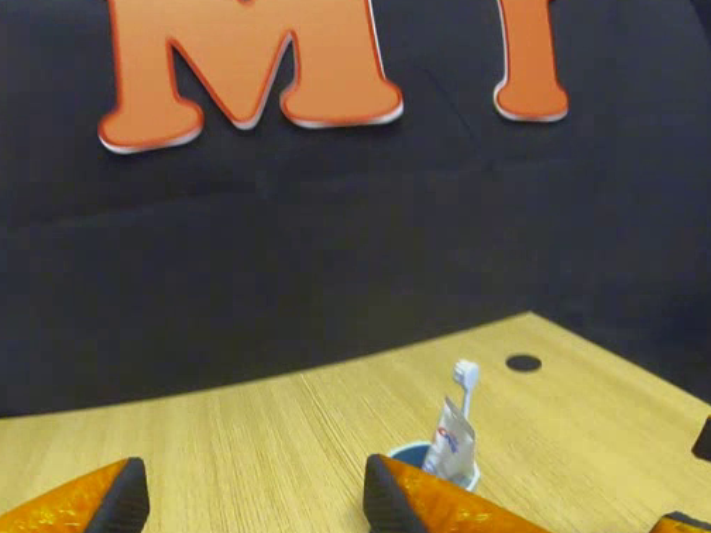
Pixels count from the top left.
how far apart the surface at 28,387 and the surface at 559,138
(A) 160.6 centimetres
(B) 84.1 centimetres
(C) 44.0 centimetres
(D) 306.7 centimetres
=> (B)
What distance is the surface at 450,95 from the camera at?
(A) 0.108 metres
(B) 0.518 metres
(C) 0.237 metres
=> (B)
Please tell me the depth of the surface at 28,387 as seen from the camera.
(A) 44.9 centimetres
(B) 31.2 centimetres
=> (A)
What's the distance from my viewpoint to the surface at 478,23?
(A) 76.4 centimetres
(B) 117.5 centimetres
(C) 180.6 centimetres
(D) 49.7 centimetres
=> (D)
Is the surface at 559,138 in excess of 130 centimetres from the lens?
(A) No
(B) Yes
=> (A)
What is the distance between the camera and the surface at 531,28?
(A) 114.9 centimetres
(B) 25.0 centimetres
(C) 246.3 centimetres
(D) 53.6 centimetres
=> (D)
